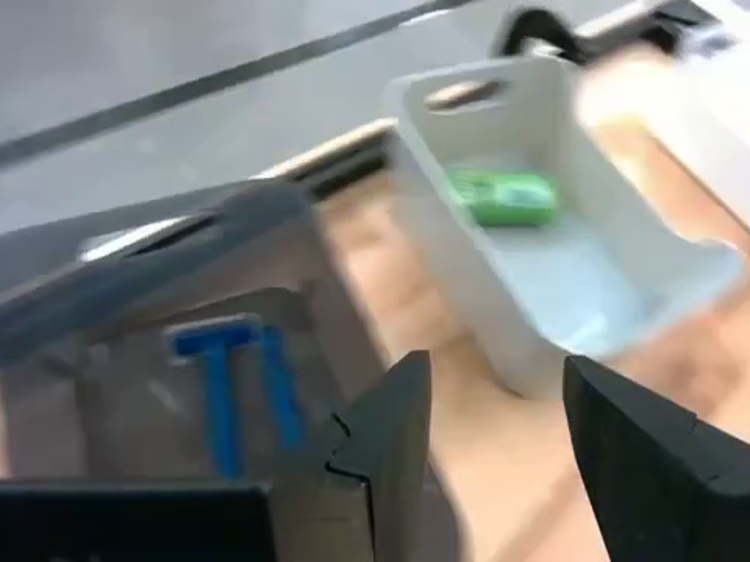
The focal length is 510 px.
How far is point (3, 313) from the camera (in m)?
0.201
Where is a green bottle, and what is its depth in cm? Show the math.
Location: (508, 200)
Endpoints: (503, 174), (503, 225)
Size in the image = 225 − 174 = 51 px
Actual size ≈ 3.5 cm
Depth = focal length × actual size ÷ size in the image = 510 × 3.5 ÷ 51 = 35.0 cm
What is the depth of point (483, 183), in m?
0.345
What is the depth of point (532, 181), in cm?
35.2
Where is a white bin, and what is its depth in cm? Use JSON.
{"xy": [567, 288], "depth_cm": 34.3}
